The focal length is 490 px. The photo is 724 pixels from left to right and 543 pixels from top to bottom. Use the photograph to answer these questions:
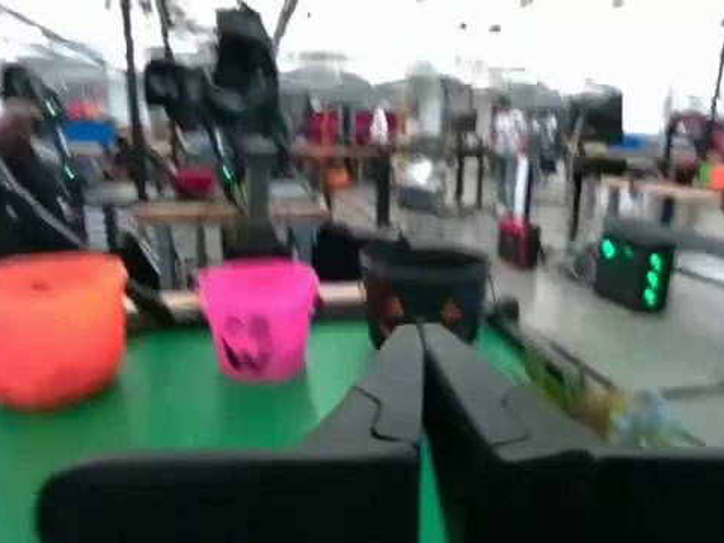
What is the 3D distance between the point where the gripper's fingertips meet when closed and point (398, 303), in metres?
0.49

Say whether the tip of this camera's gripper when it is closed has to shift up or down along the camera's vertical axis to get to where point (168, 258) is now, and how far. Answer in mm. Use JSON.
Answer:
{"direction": "up", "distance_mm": 72}

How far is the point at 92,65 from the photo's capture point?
445.5cm

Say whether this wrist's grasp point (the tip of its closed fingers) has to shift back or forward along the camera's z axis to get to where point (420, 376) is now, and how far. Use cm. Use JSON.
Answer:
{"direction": "back", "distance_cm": 2.9}

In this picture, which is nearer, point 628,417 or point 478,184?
point 628,417

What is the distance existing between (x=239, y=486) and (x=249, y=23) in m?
0.64

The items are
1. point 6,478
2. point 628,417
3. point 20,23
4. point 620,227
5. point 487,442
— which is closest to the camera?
point 487,442

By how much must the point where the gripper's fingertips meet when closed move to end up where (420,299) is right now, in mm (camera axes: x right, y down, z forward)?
(58, 15, 475)

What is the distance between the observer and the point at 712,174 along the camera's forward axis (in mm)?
3033

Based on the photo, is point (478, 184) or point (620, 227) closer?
point (620, 227)

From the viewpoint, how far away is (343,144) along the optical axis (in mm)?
5289

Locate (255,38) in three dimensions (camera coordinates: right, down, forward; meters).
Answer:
(-0.126, -0.275, 0.575)

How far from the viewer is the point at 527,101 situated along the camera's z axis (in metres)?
5.19

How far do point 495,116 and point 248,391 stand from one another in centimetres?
543.7

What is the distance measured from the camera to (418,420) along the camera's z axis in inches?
2.60

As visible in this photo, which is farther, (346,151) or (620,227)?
(346,151)

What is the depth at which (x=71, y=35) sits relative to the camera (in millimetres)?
4298

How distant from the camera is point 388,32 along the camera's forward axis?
518.9 centimetres

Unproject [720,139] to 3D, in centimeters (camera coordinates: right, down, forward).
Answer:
(239.6, -88.1, 321.3)

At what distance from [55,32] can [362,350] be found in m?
4.97

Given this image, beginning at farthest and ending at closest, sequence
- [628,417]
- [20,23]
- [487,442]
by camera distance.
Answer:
[20,23] → [628,417] → [487,442]

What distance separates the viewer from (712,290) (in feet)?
12.26

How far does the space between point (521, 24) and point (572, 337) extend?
12.220ft

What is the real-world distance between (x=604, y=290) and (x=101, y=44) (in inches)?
188.29

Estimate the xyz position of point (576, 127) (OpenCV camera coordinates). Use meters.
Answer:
(1.814, -1.215, 4.084)

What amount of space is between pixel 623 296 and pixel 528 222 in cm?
114.1

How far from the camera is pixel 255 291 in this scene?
0.68 metres
